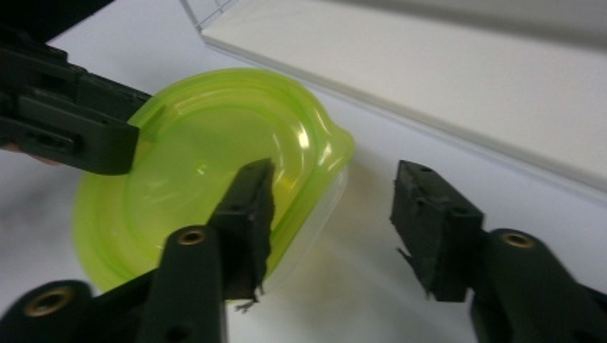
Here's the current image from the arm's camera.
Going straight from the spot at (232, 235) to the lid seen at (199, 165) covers 5.6cm.
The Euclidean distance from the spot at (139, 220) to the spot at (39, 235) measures 15.2cm.
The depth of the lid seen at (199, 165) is 11.8cm.
